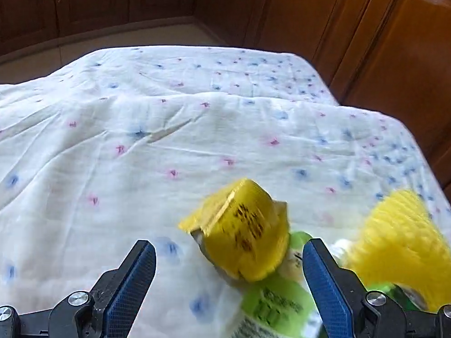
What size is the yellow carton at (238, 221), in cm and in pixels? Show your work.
Physical size ≈ 5.2 cm
Edges: (213, 193), (278, 266)
Size in pixels = √((278 - 213)² + (266 - 193)²) = 98 px
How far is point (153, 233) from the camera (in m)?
0.17
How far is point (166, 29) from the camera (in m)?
1.26
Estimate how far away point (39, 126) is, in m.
0.20
